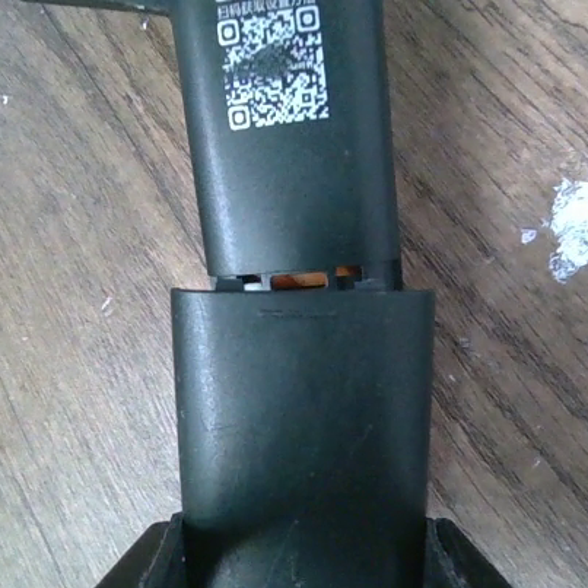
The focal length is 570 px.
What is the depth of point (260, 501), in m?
0.084
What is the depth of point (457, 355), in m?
0.128
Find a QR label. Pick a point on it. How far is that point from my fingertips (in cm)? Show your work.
Where the fingertips would meet: pixel (330, 555), depth ~ 9.5 cm
QR label: pixel (270, 40), depth ~ 9.6 cm
Ahead = object depth - fingertip depth = 9.6 - 9.5 = 0.1 cm
Right of the fingertips ~ -1.0 cm
Down from the fingertips ~ -8.7 cm
Straight-line distance = sqrt(ahead**2 + right**2 + down**2) = sqrt(0.1**2 + (-1.0)**2 + (-8.7)**2) = 8.8 cm
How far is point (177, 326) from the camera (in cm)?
8.6
